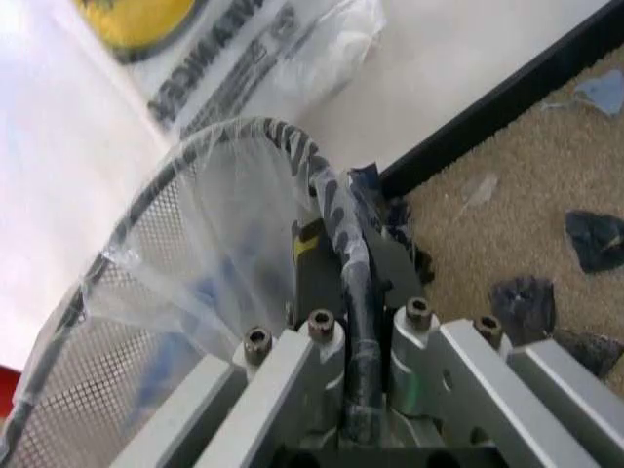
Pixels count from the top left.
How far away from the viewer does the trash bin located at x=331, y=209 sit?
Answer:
12.1 cm
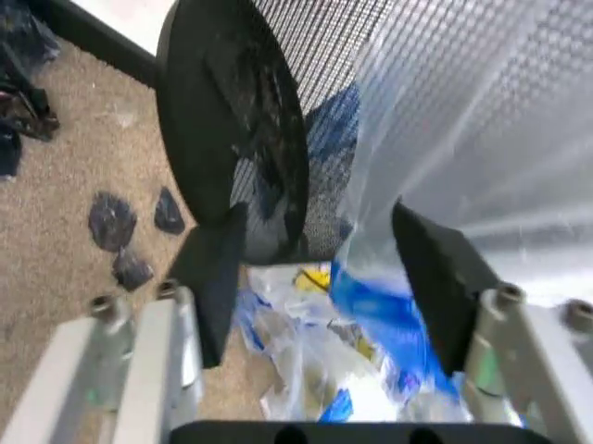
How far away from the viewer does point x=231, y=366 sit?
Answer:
49.6 cm
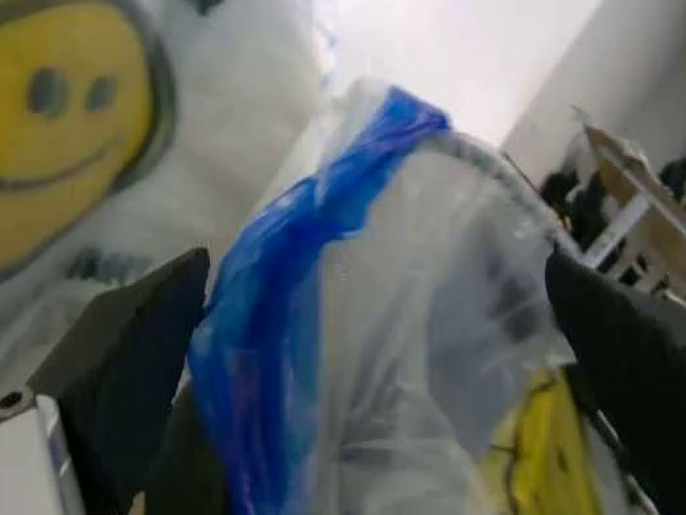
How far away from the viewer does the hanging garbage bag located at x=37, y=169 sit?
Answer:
19.5 cm
